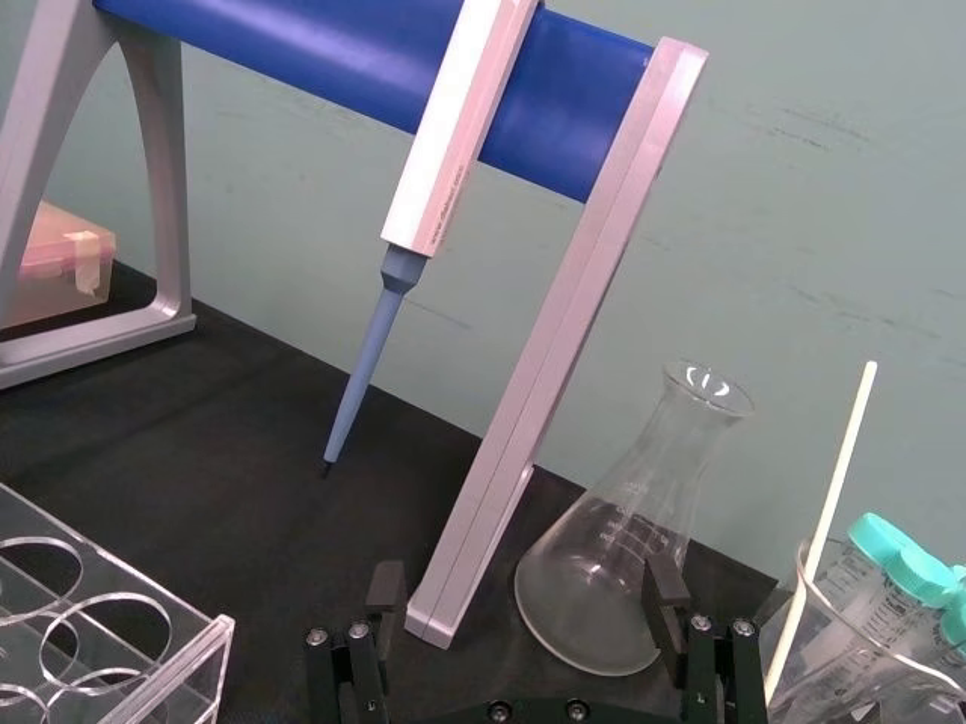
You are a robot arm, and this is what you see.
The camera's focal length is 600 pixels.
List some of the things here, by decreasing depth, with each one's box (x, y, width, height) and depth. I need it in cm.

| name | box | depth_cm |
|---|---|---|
| pink plastic box | [2, 202, 114, 125] | 39.1 |
| glass Erlenmeyer flask | [515, 362, 238, 314] | 27.9 |
| glass beaker | [768, 540, 195, 184] | 24.5 |
| white and blue pipette | [323, 0, 216, 475] | 21.6 |

